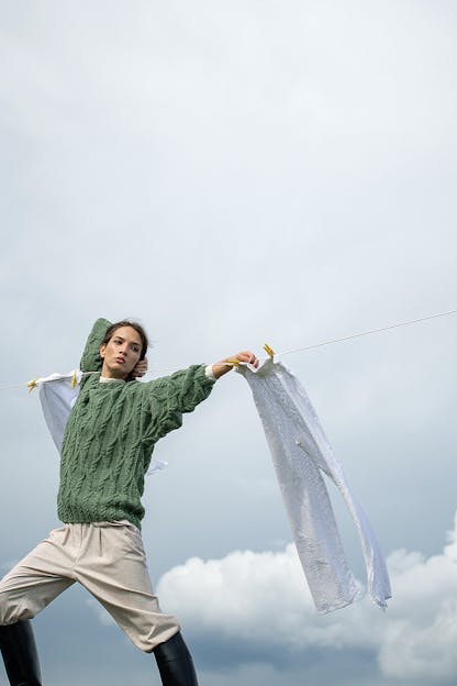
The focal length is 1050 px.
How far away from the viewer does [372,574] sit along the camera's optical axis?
6.35 metres

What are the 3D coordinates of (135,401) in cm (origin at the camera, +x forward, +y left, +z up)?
(632, 56, -36)

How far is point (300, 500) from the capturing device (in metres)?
6.63

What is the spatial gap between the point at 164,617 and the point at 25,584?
0.86 m

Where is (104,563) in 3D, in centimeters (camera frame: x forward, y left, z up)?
(589, 69, -124)

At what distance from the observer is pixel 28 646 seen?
6234 mm

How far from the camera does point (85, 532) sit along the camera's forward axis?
608 centimetres

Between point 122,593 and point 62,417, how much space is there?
2.12m

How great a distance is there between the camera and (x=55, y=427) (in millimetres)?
7713

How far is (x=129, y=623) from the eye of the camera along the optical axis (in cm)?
594

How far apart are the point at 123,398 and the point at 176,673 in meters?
1.61

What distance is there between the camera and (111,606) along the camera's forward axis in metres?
5.91

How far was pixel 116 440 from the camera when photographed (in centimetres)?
629

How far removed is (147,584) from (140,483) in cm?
61

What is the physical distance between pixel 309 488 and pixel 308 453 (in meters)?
0.22

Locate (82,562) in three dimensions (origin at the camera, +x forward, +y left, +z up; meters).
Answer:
(5.97, 0.83, -1.25)

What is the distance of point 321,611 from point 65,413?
2.43 m

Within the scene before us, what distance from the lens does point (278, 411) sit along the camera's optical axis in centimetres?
656
